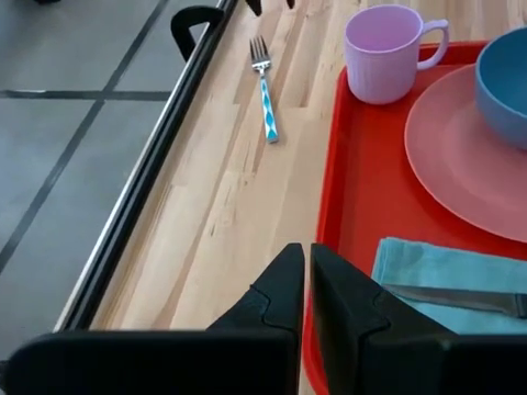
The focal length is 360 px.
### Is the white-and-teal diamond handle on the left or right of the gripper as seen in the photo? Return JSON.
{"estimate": "left"}

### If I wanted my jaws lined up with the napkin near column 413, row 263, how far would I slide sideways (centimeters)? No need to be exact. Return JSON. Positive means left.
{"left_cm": -12}

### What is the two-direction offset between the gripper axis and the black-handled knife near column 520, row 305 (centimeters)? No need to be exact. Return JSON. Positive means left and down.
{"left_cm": -20, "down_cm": 13}

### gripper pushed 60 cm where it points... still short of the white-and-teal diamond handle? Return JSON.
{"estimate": false}

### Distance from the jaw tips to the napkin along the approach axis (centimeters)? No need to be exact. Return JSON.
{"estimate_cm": 21}

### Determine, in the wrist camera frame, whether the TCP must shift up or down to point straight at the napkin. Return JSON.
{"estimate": "down"}

